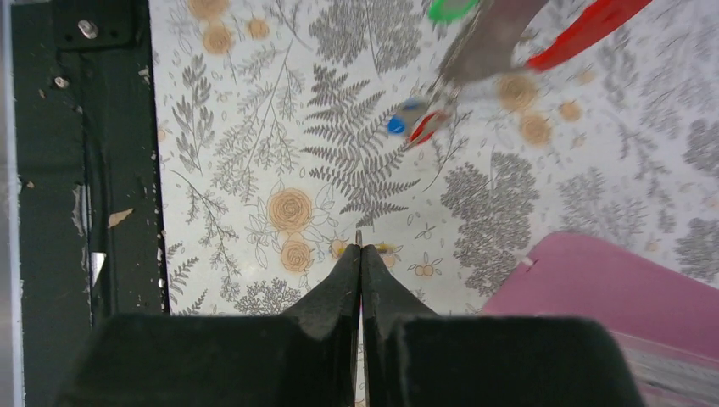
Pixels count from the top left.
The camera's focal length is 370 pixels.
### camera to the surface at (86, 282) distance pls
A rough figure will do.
I'd say 317 mm.

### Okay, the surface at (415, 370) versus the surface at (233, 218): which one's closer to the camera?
The surface at (415, 370) is nearer the lens.

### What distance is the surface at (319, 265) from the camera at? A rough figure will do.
Somewhere near 327 mm.

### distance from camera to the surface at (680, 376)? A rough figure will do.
Maybe 174 mm.

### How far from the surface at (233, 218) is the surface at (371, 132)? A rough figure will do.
147 mm or so.

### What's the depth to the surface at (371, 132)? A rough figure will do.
It's roughly 338 mm from the lens.

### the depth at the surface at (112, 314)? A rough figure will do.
318 mm from the camera.

